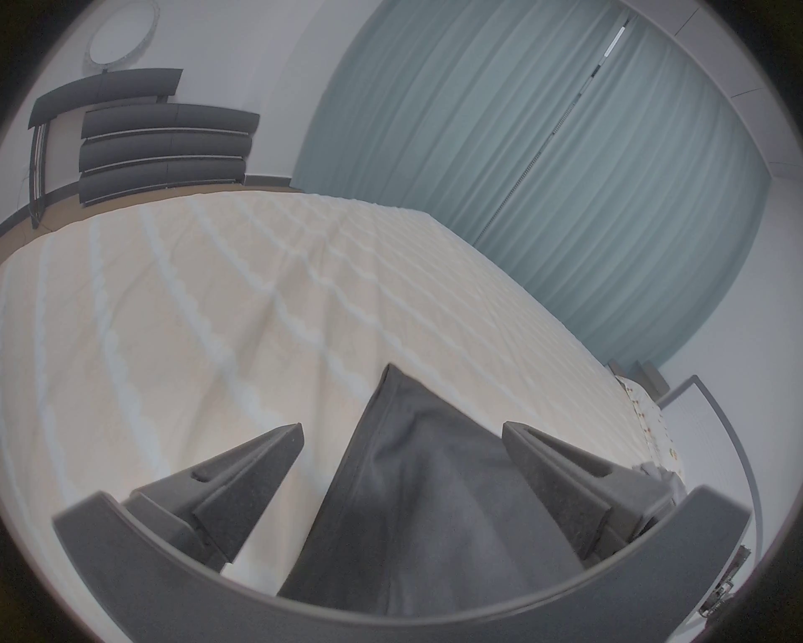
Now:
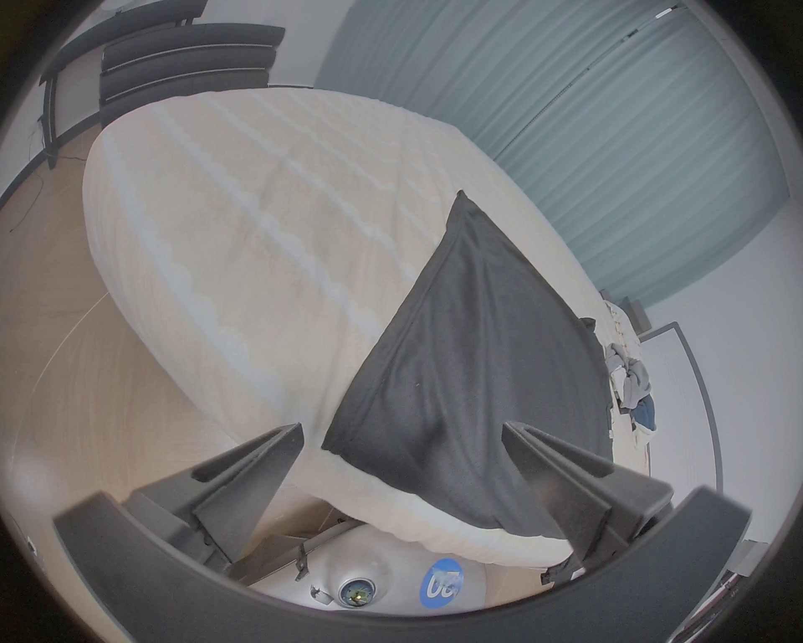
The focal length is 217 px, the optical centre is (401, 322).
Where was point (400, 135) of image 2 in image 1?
[306, 253]
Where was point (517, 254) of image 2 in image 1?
[507, 463]
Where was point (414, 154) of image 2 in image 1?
[312, 294]
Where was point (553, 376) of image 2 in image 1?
out of view
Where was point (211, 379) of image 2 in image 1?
out of view
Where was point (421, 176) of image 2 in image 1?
[294, 363]
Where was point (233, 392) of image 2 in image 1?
out of view
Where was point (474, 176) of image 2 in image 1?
[439, 290]
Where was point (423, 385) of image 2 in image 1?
out of view
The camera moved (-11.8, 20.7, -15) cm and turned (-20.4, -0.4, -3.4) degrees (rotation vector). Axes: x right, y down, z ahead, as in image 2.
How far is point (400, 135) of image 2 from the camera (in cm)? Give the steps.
Match in image 1: (306, 253)
Lens distortion: too large to triangulate
Estimated depth ≈ 37.9 cm
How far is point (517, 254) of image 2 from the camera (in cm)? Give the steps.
Match in image 1: (507, 463)
Lens distortion: too large to triangulate
Estimated depth ≈ 37.5 cm
